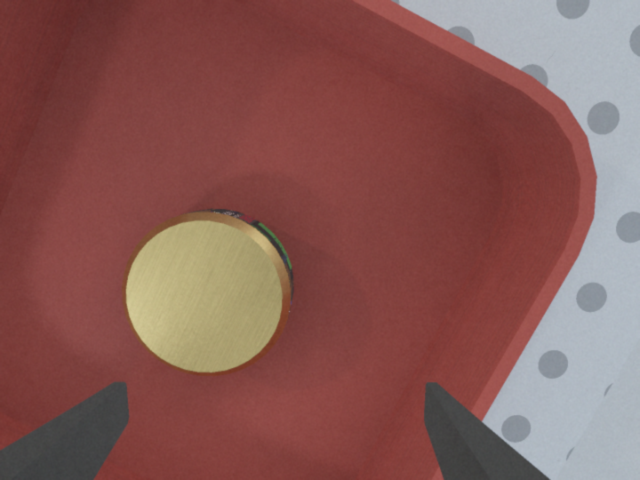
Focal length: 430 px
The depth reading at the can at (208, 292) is 21.2 cm.
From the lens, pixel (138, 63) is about 23.1 cm away.
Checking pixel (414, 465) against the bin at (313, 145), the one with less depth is pixel (414, 465).
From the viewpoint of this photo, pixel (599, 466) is 26.8 cm away.
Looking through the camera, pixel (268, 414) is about 25.8 cm away.
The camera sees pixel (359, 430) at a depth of 26.0 cm.
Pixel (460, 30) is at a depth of 23.3 cm.
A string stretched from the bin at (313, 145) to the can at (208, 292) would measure 9.7 cm.
